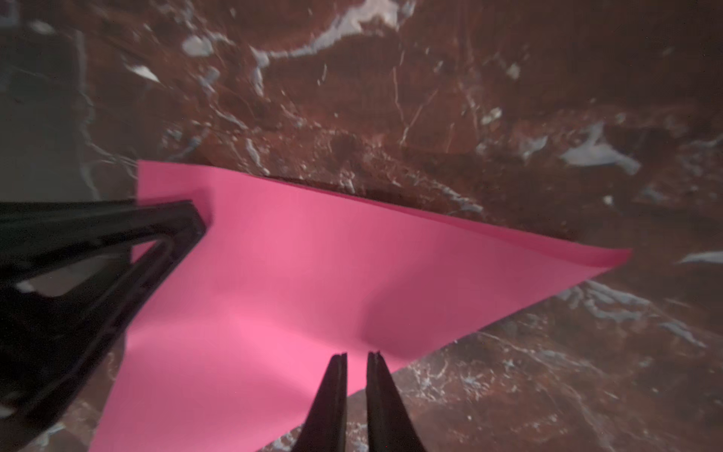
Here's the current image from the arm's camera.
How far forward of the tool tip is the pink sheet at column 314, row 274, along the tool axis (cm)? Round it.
Something like 3 cm.
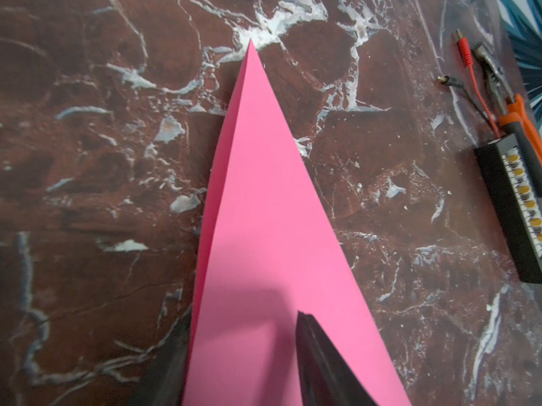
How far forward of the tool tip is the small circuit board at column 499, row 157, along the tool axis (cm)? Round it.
Something like 18 cm.
